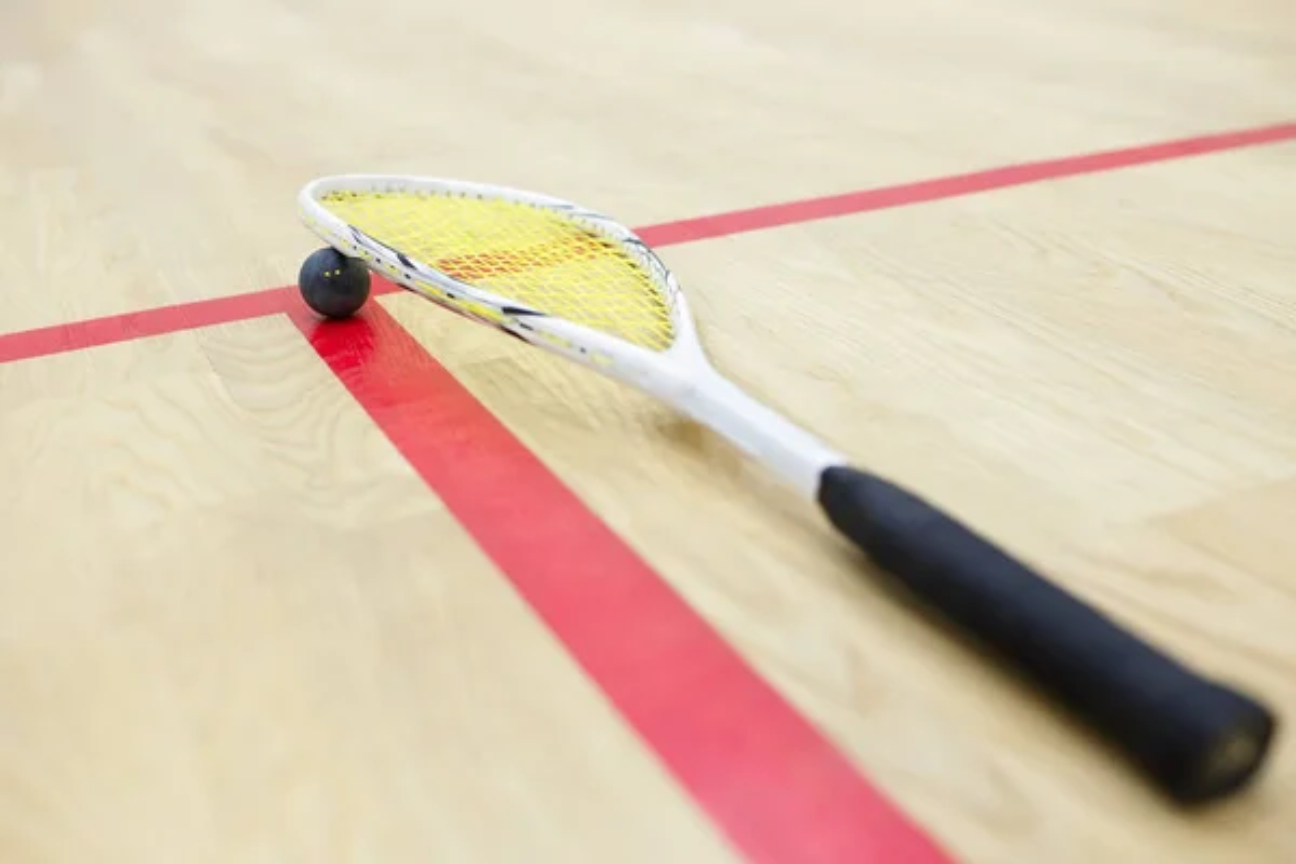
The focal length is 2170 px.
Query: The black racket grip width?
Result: About 33 millimeters.
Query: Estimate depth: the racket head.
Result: About 1178 millimeters.
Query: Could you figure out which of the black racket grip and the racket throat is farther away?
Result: The racket throat.
